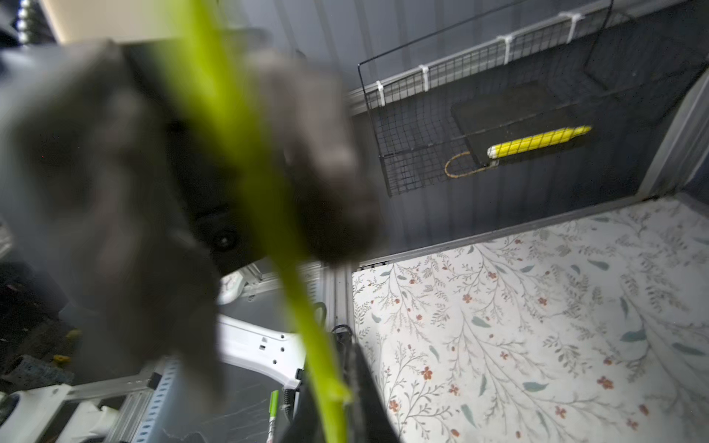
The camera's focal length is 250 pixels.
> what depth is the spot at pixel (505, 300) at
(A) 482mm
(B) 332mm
(A) 482mm
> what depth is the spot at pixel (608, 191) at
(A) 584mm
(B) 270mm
(A) 584mm
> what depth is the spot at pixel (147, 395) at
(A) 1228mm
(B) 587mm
(B) 587mm
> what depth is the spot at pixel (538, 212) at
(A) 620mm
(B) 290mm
(A) 620mm
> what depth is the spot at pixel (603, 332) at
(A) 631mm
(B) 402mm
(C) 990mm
(B) 402mm
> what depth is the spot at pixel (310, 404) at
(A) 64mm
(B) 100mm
(A) 64mm
